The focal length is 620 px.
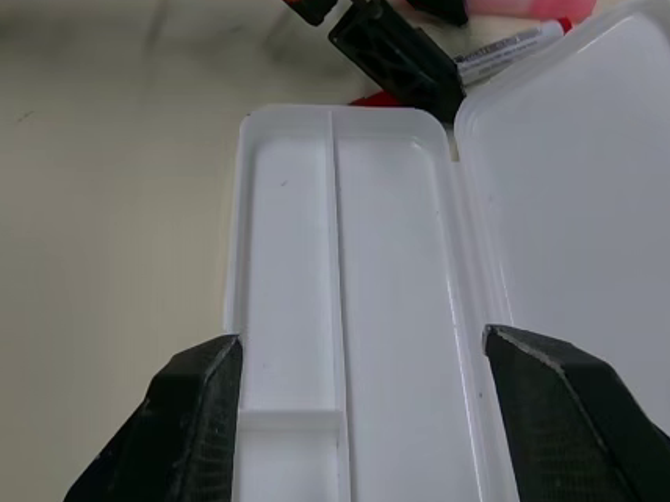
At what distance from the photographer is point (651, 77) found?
8.13 inches

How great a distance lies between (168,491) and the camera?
0.06 m

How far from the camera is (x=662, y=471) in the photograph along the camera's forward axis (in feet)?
0.21

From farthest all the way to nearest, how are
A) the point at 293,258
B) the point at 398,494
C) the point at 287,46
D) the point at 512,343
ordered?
the point at 287,46 > the point at 293,258 > the point at 398,494 > the point at 512,343

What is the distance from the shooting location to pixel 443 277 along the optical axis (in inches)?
9.24

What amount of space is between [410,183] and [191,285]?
0.321 feet

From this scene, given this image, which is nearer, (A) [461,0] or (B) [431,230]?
(B) [431,230]

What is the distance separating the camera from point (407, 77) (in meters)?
0.28

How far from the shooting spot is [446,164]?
0.26 m

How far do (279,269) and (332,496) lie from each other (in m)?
0.09

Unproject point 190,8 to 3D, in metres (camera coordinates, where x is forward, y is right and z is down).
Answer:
(0.313, -0.073, -0.122)

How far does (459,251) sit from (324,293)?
55 mm

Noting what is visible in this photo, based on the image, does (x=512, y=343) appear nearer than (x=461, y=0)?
Yes

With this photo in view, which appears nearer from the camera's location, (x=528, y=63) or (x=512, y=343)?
(x=512, y=343)

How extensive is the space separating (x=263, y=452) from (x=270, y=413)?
0.01m

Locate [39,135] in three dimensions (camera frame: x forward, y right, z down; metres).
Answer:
(0.265, -0.129, -0.051)

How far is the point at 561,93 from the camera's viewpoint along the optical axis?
0.24 metres

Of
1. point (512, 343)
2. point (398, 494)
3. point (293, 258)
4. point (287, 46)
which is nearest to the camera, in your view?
point (512, 343)

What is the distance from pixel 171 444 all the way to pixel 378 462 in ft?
0.46

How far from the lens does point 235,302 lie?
223mm

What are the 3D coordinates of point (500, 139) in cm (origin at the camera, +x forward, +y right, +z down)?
(26.1, 6.8, -4.6)

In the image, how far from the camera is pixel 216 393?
82mm

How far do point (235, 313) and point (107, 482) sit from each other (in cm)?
15.7
